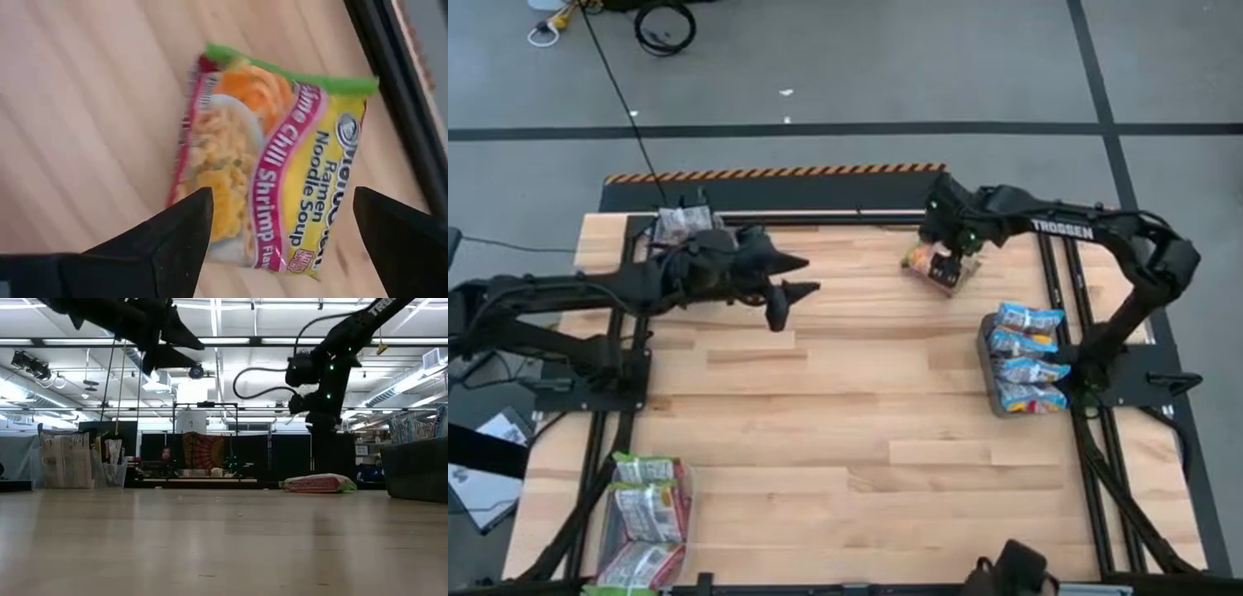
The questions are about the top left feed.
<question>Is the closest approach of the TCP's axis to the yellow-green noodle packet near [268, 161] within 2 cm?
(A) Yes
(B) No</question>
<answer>A</answer>
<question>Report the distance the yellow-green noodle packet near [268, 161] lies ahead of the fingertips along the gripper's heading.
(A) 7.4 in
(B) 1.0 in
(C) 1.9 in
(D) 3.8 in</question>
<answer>C</answer>
